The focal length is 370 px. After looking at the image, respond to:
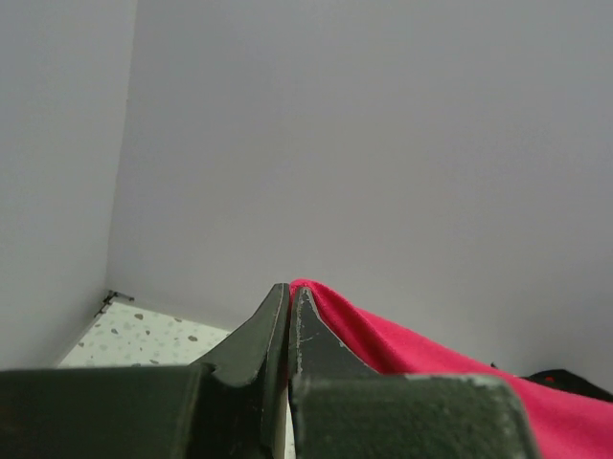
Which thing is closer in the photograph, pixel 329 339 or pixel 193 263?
pixel 329 339

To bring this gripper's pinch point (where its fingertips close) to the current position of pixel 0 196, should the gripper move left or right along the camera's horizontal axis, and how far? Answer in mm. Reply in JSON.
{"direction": "left", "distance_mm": 340}

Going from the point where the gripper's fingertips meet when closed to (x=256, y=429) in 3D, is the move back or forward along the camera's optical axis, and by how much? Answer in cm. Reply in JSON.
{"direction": "back", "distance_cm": 9.4}

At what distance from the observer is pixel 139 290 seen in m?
0.776

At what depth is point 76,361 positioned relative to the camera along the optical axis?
592 millimetres

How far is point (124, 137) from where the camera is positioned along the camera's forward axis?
655mm

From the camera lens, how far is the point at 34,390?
0.032 metres

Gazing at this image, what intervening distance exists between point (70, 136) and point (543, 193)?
2.529 ft

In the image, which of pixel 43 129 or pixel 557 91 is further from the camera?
pixel 557 91

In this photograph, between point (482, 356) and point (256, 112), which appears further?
point (482, 356)

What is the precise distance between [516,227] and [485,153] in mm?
161

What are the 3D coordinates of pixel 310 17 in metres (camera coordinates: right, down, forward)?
(-0.003, -0.335, 0.576)

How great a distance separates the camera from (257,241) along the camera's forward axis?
2.378 feet

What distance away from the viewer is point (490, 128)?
2.070ft

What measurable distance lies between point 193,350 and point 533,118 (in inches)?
28.46

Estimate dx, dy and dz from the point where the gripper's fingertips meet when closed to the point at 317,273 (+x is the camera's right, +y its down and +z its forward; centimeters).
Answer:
(1.8, 5.6, 59.9)

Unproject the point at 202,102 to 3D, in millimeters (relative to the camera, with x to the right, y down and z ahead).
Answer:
(-186, -220, 629)

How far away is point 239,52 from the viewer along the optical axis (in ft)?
1.961

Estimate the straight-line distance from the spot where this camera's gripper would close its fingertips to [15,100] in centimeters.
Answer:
42.9

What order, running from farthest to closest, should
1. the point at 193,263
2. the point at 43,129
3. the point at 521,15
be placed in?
the point at 193,263, the point at 521,15, the point at 43,129

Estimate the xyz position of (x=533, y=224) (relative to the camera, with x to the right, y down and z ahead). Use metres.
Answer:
(0.415, -0.016, 0.694)

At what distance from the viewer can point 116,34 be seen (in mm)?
545

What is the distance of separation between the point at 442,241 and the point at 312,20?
44.8 centimetres

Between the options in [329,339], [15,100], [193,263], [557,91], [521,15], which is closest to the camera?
[329,339]

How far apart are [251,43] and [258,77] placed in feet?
0.171

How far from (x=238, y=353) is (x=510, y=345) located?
0.876 m

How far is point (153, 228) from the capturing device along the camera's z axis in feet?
2.363
